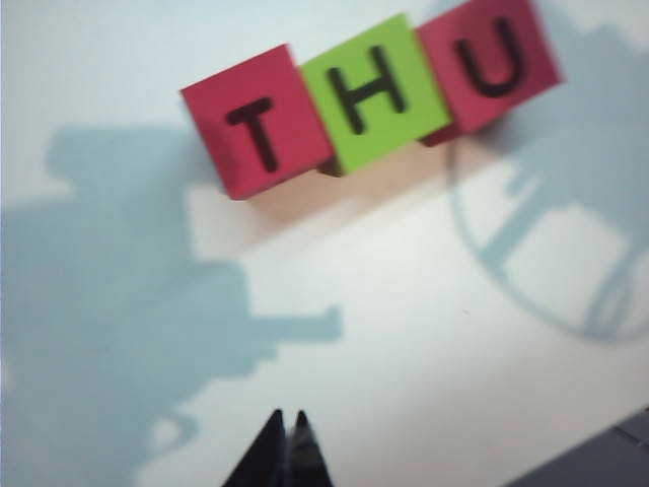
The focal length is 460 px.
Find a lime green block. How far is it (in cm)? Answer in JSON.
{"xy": [388, 129], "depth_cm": 20.2}
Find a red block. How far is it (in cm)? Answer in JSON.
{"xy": [260, 127], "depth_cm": 19.9}
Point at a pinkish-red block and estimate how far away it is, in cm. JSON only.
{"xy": [485, 48], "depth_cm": 19.9}
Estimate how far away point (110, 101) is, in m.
0.24
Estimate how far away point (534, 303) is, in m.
0.27
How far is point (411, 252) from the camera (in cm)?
26.0
